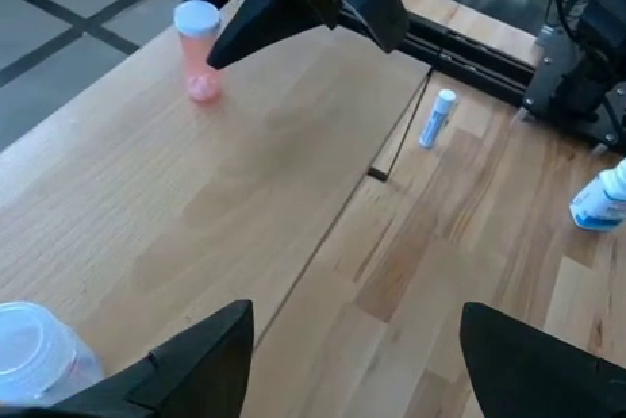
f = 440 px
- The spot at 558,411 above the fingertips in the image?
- No.
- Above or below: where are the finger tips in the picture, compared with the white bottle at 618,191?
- The finger tips appear below the white bottle at 618,191 in the picture.
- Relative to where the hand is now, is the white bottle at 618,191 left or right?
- Right, I think.
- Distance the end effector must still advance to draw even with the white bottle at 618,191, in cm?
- That'd be 33.6 centimetres.
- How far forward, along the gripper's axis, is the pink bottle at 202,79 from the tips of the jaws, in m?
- Still 0.221 metres.
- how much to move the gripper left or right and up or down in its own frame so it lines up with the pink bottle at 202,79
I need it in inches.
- The in-plane displacement from the gripper axis to the pink bottle at 202,79 amounts to 3.8 inches to the left and 2.4 inches up.
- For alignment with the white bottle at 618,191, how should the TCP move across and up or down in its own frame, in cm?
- The gripper should go 28.4 centimetres to the right and 4.1 centimetres down.
